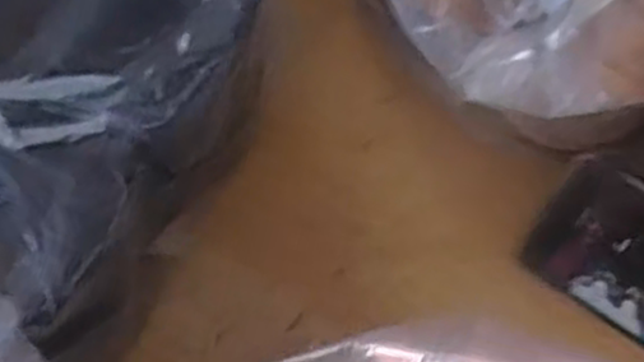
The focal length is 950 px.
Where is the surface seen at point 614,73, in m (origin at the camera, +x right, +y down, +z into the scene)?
(0.124, -0.046, 0.402)

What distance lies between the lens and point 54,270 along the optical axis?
1.316 ft

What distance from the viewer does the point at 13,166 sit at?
0.39m

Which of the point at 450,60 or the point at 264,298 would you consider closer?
the point at 450,60

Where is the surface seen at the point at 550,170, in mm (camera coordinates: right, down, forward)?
(123, -6, 505)

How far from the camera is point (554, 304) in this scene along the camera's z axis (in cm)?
49.8

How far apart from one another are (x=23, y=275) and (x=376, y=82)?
238 millimetres

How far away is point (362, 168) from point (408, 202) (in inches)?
1.31

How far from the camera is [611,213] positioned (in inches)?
18.66

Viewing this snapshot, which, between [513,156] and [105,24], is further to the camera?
[513,156]

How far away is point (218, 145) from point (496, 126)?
0.15m

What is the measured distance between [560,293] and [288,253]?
0.15 meters

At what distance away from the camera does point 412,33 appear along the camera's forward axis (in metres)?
0.43

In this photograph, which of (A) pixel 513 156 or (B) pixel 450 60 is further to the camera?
(A) pixel 513 156

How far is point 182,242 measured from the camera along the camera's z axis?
0.53 metres

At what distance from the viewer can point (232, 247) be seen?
0.53 meters

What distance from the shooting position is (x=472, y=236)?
51.4cm

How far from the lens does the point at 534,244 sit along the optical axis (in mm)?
497

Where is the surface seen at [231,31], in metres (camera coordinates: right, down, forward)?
(-0.040, -0.067, 0.440)

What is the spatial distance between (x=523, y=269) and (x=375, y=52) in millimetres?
151

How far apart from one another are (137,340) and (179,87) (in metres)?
0.16
